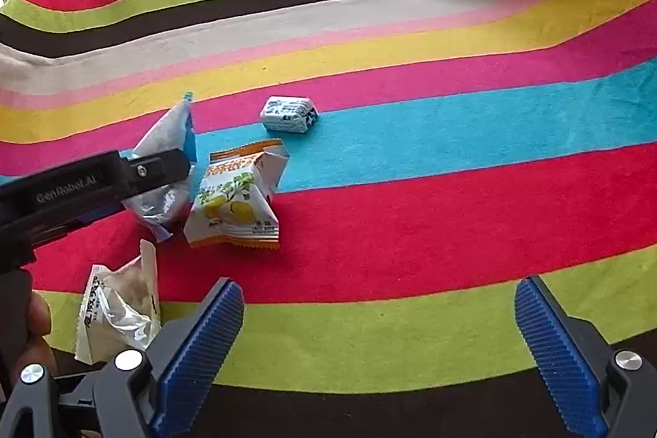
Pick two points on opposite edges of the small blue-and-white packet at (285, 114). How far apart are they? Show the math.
Physical size ≈ 3.9 cm
Endpoints: (260, 113), (318, 117)
Size in the image = sqrt((318 - 260)^2 + (117 - 113)^2) = 58 px
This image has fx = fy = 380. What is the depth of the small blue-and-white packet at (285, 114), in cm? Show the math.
Depth = focal length * physical size / size in the image = 380 * 3.9 / 58 = 25.6 cm
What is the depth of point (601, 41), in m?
0.242
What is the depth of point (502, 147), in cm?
21.4
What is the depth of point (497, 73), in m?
0.256
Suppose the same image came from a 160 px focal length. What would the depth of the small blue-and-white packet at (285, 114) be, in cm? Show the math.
Depth = focal length * physical size / size in the image = 160 * 3.9 / 58 = 10.8 cm
